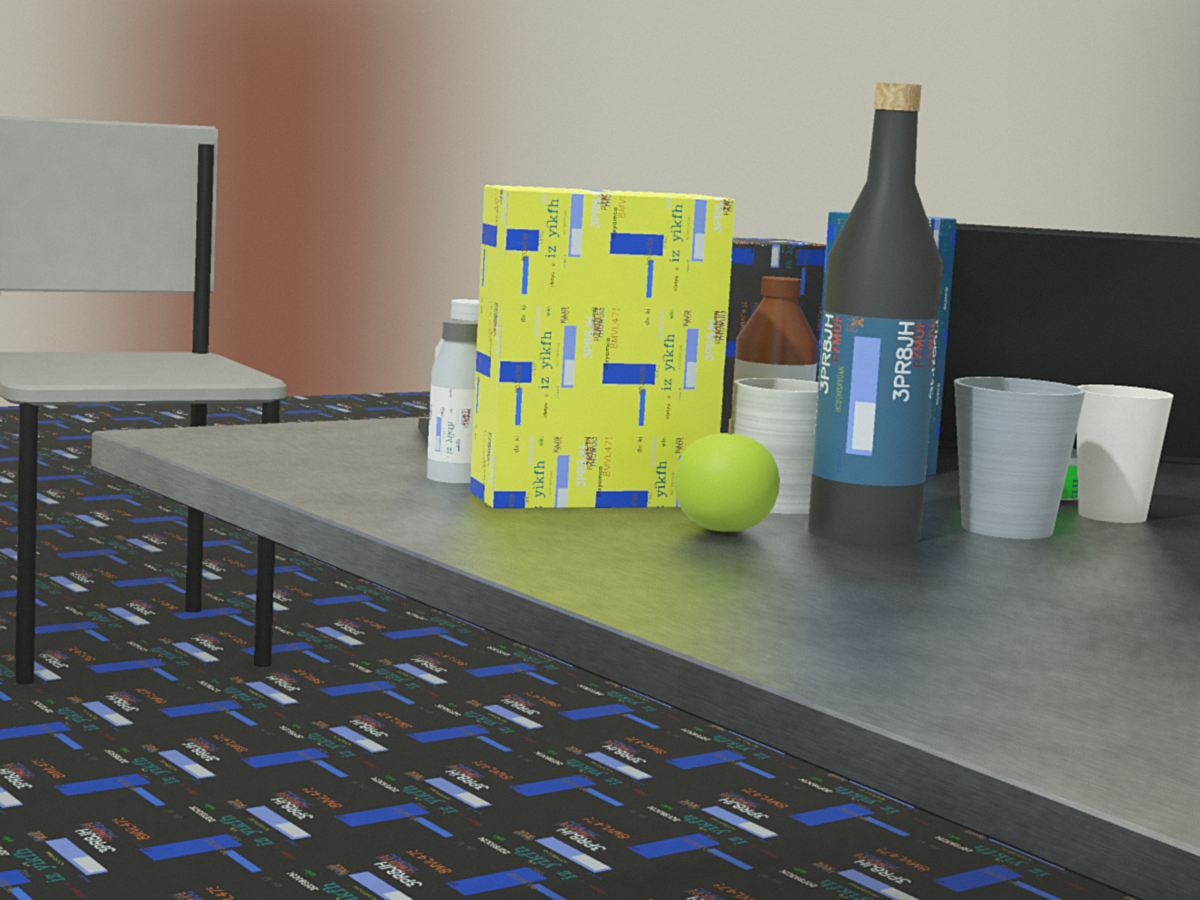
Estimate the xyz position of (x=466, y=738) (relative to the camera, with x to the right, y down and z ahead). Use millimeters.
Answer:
(-194, 420, 3077)

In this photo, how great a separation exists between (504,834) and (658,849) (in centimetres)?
19.6

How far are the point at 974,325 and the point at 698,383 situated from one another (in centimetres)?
37.8

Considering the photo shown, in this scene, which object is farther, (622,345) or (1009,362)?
(1009,362)

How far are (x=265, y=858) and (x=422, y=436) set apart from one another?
975 mm

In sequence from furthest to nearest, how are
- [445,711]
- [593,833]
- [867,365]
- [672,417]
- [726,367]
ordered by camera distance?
[445,711] → [593,833] → [726,367] → [672,417] → [867,365]

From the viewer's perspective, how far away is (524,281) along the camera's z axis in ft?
4.68

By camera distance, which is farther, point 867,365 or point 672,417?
point 672,417

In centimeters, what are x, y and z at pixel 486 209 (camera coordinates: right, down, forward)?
(-7.9, -16.7, 146.5)

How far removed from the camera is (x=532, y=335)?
56.53 inches

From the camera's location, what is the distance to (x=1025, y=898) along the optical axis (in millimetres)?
2555

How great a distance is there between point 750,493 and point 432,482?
26.9 cm

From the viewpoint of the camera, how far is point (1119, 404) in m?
1.51

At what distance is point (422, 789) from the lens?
9.301ft

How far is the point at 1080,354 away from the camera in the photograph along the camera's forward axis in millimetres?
1773

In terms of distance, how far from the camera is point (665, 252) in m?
1.46

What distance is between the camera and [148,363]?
3.49 meters
